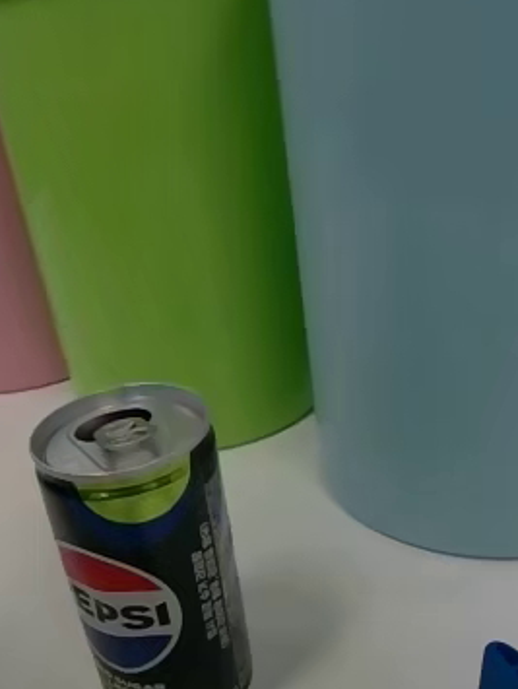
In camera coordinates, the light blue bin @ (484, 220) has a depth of 25.4 centimetres.
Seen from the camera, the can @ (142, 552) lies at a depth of 20.0 centimetres.
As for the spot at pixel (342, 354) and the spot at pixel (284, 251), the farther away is the spot at pixel (284, 251).
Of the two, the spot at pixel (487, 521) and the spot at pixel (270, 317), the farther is the spot at pixel (270, 317).
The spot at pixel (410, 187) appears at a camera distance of 25.8 centimetres.
